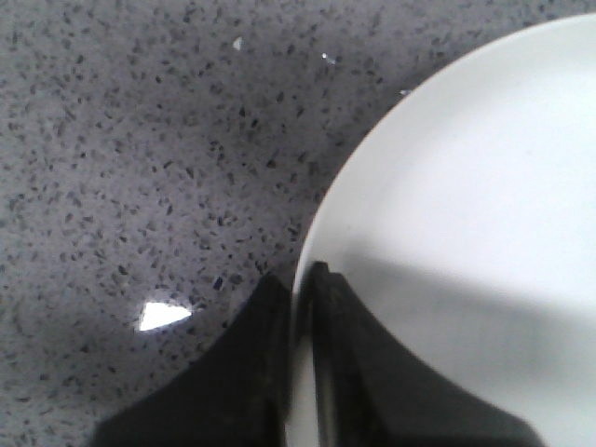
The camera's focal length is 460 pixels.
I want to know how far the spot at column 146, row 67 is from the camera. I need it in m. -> The camera is 0.133 metres from the spot at column 146, row 67.
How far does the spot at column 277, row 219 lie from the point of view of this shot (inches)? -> Estimated at 5.1 inches.
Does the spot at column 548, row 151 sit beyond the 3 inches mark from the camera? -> Yes.
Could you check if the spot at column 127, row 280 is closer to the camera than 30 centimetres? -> Yes.
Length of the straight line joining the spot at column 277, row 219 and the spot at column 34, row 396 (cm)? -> 8.2 centimetres or so.
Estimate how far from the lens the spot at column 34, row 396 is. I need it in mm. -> 127 millimetres from the camera.
